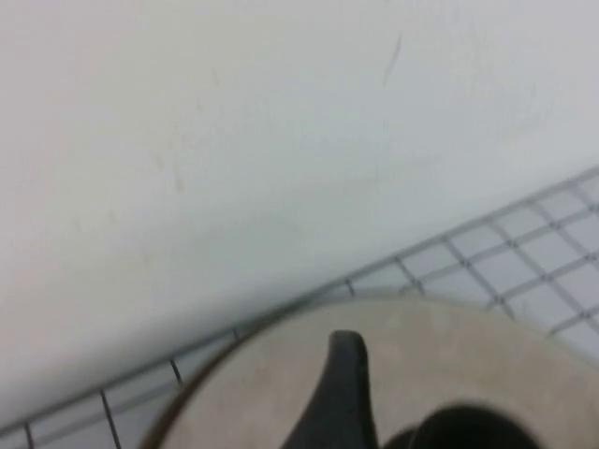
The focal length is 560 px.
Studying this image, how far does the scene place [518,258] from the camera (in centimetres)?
50.9

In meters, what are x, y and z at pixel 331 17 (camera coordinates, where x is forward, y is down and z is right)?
(0.313, -0.119, 0.020)

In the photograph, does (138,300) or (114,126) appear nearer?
(114,126)

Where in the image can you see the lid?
[272, 394]

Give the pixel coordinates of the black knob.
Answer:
(459, 433)

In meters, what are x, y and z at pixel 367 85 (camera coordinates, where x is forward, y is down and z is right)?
(0.360, -0.093, 0.045)

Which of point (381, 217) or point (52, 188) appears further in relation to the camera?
point (381, 217)

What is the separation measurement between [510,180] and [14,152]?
0.409m

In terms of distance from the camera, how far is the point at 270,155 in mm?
364

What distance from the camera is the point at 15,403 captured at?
383 mm

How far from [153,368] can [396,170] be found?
233 millimetres

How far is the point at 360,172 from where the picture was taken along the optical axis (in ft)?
1.358

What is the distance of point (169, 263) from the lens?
0.380 meters

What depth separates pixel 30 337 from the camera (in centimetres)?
36.0

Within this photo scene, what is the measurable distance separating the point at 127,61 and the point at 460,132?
264mm

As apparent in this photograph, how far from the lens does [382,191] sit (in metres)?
0.438

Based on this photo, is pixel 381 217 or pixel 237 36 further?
pixel 381 217

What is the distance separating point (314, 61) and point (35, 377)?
0.897 ft

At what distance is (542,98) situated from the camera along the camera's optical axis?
0.462 metres
